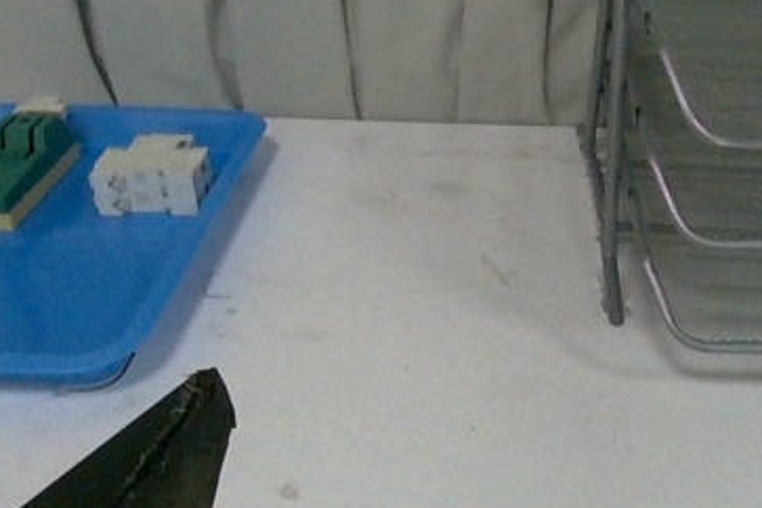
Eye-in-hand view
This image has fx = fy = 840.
need width of the white block at (x=150, y=175)
A: 153 mm
B: 86 mm
=> B: 86 mm
What's the camera depth reading for the green-topped block at (x=13, y=166)?
A: 621 mm
B: 317 mm
C: 1220 mm
D: 161 mm
=> A: 621 mm
Find the distance between the white block at (x=150, y=175) and the camera.
A: 610 mm
B: 1045 mm
=> A: 610 mm
